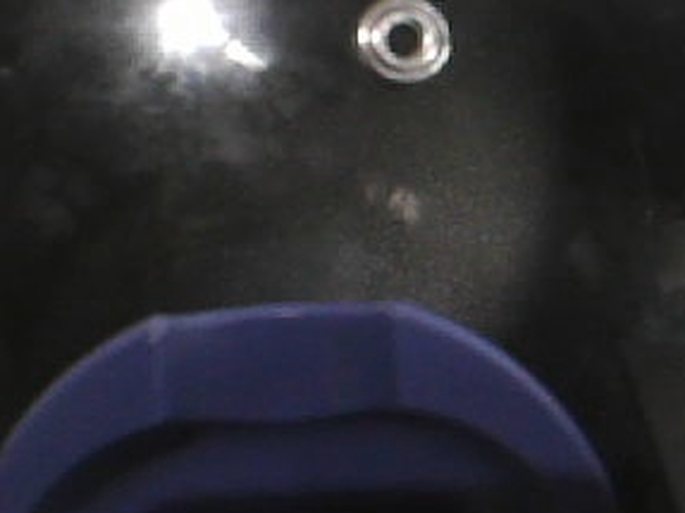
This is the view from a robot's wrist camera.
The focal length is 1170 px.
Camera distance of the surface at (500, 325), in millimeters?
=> Depth: 232 mm.
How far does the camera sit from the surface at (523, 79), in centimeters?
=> Its depth is about 21.9 cm.
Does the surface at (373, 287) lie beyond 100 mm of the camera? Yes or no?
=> yes
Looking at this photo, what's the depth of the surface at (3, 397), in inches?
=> 4.1 in from the camera.
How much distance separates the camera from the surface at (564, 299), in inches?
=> Estimated at 8.9 in.
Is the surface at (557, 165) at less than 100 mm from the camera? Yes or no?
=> no
